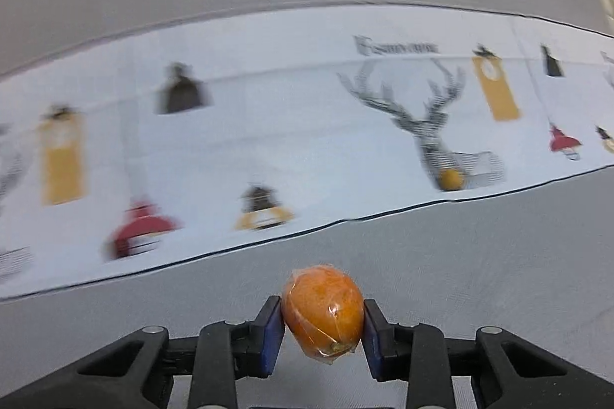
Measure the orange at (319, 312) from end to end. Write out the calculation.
Real span ≈ 2.8 cm
Opposite edges: (291, 331), (358, 288)
Span in the image = √((358 − 291)² + (331 − 288)²) = 80 px
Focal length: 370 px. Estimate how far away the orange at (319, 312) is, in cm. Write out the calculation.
Distance from the camera = focal length × real span ÷ span in the image = 370 × 2.8 ÷ 80 = 12.9 cm
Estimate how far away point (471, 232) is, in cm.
35.5
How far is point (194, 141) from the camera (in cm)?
41.3
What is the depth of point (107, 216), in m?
0.377
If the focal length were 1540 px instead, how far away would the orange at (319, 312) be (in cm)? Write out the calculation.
Distance from the camera = focal length × real span ÷ span in the image = 1540 × 2.8 ÷ 80 = 53.9 cm
